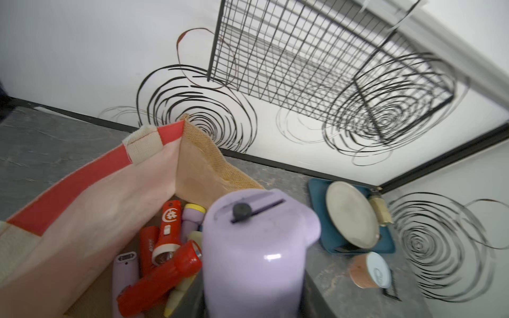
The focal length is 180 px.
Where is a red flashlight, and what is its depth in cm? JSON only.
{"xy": [140, 295], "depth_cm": 25.2}
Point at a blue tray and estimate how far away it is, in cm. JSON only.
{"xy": [333, 240], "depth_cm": 51.3}
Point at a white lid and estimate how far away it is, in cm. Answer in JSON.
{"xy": [379, 270], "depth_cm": 45.3}
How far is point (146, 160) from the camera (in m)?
0.22
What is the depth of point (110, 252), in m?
0.29
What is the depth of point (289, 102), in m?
0.45
